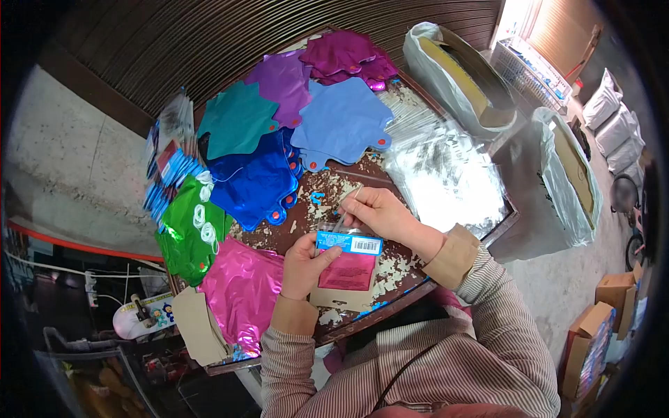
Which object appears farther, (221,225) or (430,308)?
(221,225)

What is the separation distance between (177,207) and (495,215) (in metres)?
0.774

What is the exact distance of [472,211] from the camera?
1.181 feet

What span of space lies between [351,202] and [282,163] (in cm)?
21.1

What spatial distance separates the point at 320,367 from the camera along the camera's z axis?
473mm

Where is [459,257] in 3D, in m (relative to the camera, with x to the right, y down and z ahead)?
(0.196, 0.075, 0.277)

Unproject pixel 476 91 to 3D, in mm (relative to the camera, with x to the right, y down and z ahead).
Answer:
(494, -396, 520)

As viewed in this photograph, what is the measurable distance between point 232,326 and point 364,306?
11.70 inches

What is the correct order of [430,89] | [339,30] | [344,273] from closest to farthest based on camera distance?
[344,273] → [339,30] → [430,89]

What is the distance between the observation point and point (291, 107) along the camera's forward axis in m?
0.501

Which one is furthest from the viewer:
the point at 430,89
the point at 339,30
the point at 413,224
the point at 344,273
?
the point at 430,89

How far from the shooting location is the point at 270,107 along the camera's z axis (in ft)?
1.701

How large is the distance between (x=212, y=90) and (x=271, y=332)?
0.812m

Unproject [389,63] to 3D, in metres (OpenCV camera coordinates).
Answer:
(0.164, -0.398, 0.478)

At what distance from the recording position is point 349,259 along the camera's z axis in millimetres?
366

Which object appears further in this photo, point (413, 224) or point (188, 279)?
point (188, 279)

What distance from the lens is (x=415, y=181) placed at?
399mm

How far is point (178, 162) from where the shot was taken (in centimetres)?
49.0

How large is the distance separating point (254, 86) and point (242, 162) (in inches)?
11.13

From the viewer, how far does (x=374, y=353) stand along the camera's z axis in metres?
0.306

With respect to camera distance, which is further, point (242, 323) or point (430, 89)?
point (430, 89)

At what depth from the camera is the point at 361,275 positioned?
14.50 inches

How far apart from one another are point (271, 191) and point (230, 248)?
0.532 feet
